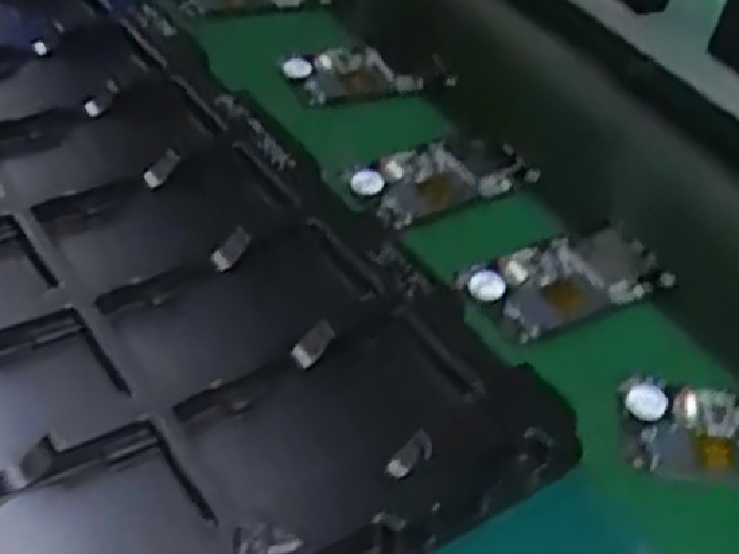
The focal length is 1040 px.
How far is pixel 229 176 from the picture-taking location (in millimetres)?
609

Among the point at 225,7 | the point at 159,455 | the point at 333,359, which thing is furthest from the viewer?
the point at 225,7

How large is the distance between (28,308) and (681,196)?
1.666 feet

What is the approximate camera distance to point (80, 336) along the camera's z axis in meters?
0.52

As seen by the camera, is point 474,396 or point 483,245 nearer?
point 474,396

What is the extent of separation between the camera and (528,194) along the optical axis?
26.65 inches

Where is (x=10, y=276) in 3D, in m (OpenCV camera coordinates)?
(-0.197, 0.000, 0.573)

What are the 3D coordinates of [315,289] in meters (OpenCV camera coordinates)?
(-0.029, 0.007, 0.563)

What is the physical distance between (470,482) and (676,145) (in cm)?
44.5

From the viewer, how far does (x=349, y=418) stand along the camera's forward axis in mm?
498

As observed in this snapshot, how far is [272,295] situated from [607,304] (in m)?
0.20

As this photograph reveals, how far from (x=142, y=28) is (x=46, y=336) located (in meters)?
0.28

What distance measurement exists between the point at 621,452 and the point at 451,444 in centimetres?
9.7

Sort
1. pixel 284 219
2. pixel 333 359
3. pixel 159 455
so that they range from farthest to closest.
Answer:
pixel 284 219
pixel 333 359
pixel 159 455

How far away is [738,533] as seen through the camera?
488 mm

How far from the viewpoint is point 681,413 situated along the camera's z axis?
1.769ft

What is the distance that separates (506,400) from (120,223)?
24.2cm

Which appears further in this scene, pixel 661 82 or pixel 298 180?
pixel 661 82

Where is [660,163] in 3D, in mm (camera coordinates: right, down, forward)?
(230, -90, 825)

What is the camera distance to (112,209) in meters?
0.60

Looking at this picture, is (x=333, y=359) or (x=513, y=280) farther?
(x=513, y=280)

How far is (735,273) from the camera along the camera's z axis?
793 mm

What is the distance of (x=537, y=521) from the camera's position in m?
0.47
